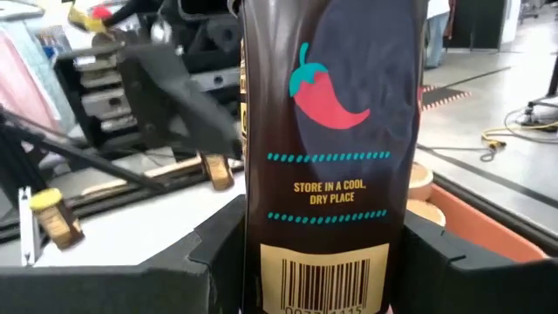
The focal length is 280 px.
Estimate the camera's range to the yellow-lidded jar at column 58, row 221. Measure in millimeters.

Around 516mm.

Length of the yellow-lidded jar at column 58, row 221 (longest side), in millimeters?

Around 114mm.

